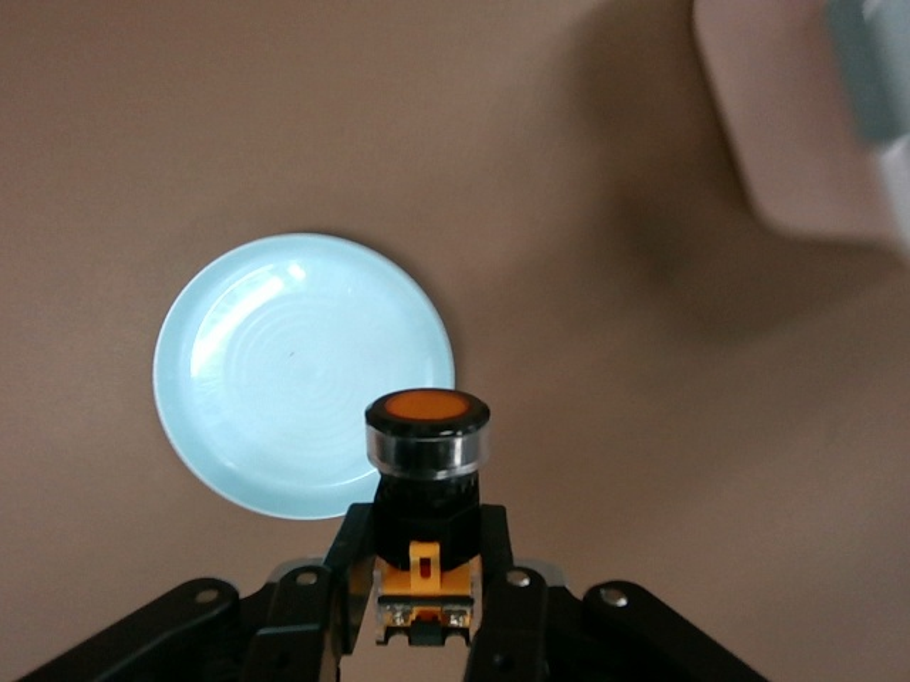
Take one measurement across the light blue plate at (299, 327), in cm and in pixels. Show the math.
Actual span ≈ 18.6 cm
Edge pixels: (211, 486), (378, 254)
Span in pixels = √((378 − 211)² + (486 − 254)²) = 286 px
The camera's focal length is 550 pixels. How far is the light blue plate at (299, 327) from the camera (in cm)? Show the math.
Distance from the camera = focal length × actual span / span in pixels = 550 × 18.6 / 286 = 35.8 cm
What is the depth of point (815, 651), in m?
0.466
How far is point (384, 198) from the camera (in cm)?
35.4
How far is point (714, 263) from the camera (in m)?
0.390
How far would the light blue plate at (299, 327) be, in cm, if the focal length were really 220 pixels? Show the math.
Distance from the camera = focal length × actual span / span in pixels = 220 × 18.6 / 286 = 14.3 cm
